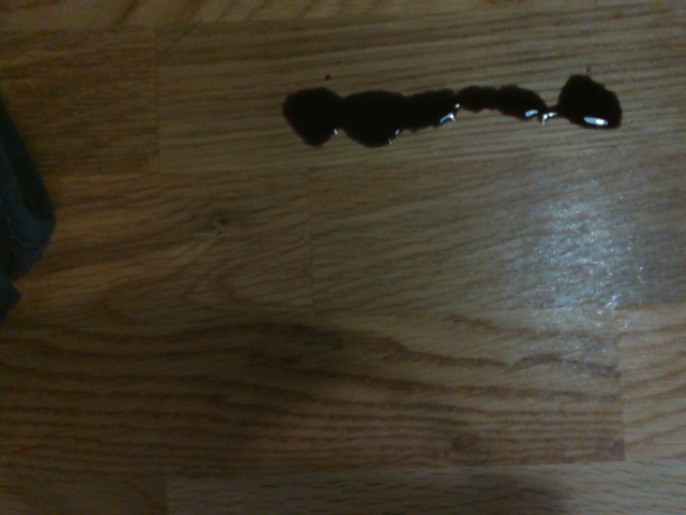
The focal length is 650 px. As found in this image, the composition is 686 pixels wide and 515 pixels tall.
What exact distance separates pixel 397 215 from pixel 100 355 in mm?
104

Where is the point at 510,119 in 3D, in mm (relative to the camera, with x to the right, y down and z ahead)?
(54, -43, 211)

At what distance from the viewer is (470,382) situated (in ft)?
0.677

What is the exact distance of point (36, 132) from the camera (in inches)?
8.26

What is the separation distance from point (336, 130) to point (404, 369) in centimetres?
8.0

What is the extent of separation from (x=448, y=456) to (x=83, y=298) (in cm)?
12.6

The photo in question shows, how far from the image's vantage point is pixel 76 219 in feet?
0.684

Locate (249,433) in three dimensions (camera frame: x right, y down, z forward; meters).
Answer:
(-0.030, 0.057, 0.206)

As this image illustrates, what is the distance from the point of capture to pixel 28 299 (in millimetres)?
207

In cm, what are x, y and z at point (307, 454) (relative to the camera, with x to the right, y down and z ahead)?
(-1.2, 6.4, 20.5)

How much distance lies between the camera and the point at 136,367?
0.206m

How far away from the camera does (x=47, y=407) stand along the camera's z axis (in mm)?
206

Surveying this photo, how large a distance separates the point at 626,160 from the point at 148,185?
0.153 metres

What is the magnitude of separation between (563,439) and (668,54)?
0.128m

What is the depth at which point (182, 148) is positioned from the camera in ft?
0.689

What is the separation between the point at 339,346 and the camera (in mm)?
207

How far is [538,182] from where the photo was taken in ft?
0.688

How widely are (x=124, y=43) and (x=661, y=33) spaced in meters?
0.174
